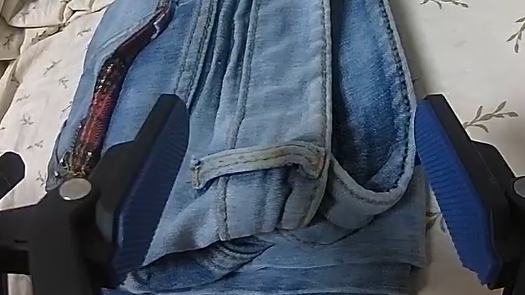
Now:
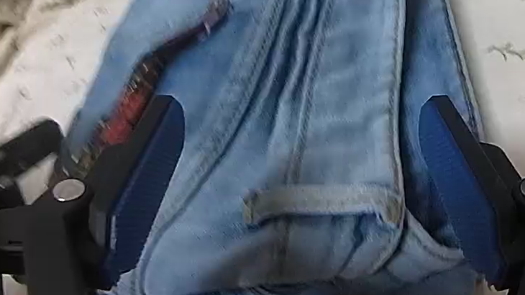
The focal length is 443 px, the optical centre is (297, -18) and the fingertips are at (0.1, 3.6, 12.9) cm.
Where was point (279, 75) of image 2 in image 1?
[221, 57]
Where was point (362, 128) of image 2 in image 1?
[298, 92]
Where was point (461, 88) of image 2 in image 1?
[388, 41]
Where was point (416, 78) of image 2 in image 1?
[349, 39]
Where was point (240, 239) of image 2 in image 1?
[192, 203]
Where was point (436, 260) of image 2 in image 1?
[365, 203]
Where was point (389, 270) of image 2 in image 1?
[327, 219]
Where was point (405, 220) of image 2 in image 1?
[330, 168]
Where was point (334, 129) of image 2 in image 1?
[272, 96]
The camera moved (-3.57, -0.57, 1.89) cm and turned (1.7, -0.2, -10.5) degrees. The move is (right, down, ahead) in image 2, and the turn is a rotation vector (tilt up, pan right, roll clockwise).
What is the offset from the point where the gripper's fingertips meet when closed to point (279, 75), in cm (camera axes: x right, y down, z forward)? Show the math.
Match in image 1: (221, 57)
Lens distortion: small
Without the rotation = (221, 57) rotated by (-1.7, 0.2, 10.5) degrees = (209, 55)
Parallax in x = 209 − 279 = -70 px
Pixels from centre = 209 − 297 = -88 px
Depth = (focal length × move right − pixels from centre × move ahead) / parallax = (443 × (-3.57) − (-88) × 1.89) / (-70) = (-1581.51 − (-166.32)) / (-70) = -1415.19 / (-70) = 20.2 cm
Right of the camera = (x − centre x) × depth / focal length = (279 − 297) × 20.2 / 443 = -0.8 cm
Down from the camera = (y − centre y) × depth / focal length = (75 − (-18)) × 20.2 / 443 = 4.2 cm
Offset = (right, down, depth) − fingertips = (-0.8, 4.2, 20.2) − (0.1, 3.6, 12.9) = (-0.9, 0.6, 7.3) cm
Between the fingers? no
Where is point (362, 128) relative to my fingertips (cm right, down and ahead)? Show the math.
Match in image 1: (298, 92)
Lens distortion: small
Without the rotation = (298, 92) rotated by (-1.7, 0.2, 10.5) degrees = (278, 104)
Parallax in x = 278 − 362 = -84 px
Pixels from centre = 278 − 297 = -19 px
Depth = (focal length × move right − pixels from centre × move ahead) / parallax = (443 × (-3.57) − (-19) × 1.89) / (-84) = (-1581.51 − (-35.91)) / (-84) = -1545.6 / (-84) = 18.4 cm
Right of the camera ≈ 2.8 cm
Down from the camera ≈ 6.3 cm
Offset = (right, down, depth) − fingertips = (2.8, 6.3, 18.4) − (0.1, 3.6, 12.9) = (2.7, 2.7, 5.5) cm
Between the fingers? no
